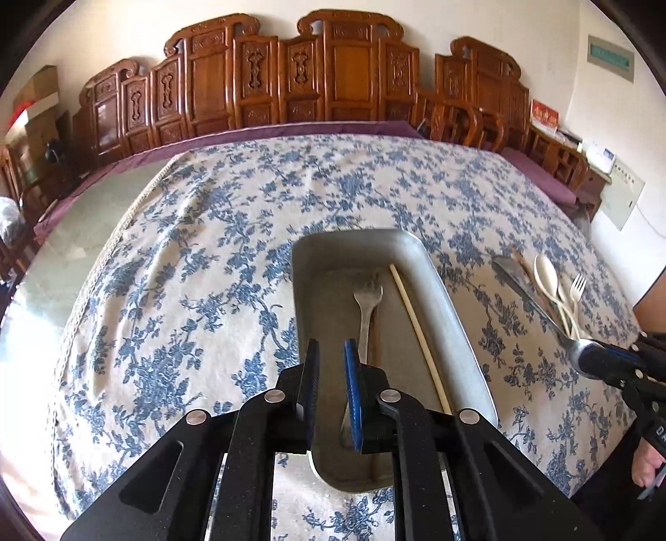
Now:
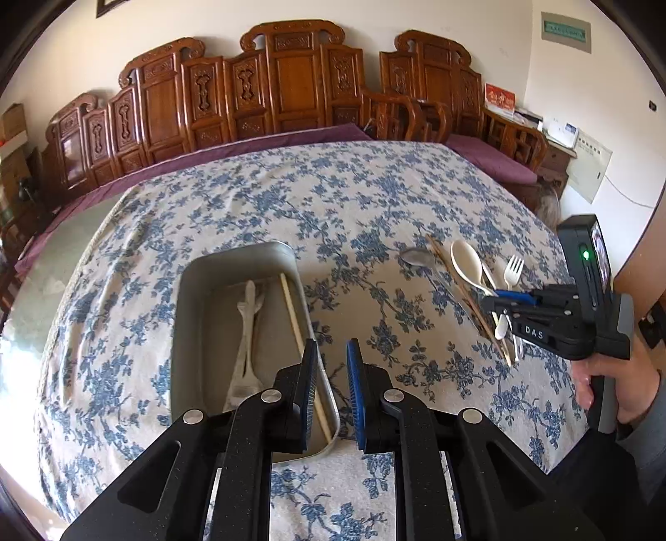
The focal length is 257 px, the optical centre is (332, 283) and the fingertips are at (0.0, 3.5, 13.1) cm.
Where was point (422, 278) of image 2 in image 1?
[513, 286]
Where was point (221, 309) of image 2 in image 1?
[325, 297]
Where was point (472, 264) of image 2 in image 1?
[550, 277]
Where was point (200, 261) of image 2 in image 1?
[308, 239]
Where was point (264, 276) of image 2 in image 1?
[371, 266]
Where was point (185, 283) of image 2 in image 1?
[295, 262]
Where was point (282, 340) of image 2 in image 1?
[401, 336]
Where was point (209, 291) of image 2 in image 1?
[309, 275]
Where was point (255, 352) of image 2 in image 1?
[375, 348]
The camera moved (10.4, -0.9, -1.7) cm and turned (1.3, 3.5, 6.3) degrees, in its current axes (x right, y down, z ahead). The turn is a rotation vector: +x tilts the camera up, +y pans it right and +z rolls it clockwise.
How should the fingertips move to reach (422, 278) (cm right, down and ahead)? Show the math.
In image 1: (513, 286)
Lens distortion: too large to triangulate
Estimated depth ≈ 30.0 cm
Right of the camera ≈ 10.9 cm
Down from the camera ≈ -0.6 cm
From the fingertips = (right, down, depth) - fingertips = (10.9, -0.6, 30.0) - (0.0, 3.5, 13.1) = (10.9, -4.1, 16.9) cm
Would closing now pinch that exact spot? no
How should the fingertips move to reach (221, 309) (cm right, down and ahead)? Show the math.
In image 1: (325, 297)
Lens distortion: too large to triangulate
Estimated depth ≈ 26.6 cm
Right of the camera ≈ -12.4 cm
Down from the camera ≈ 3.0 cm
From the fingertips = (right, down, depth) - fingertips = (-12.4, 3.0, 26.6) - (0.0, 3.5, 13.1) = (-12.4, -0.5, 13.5) cm
Would closing now pinch that exact spot? no
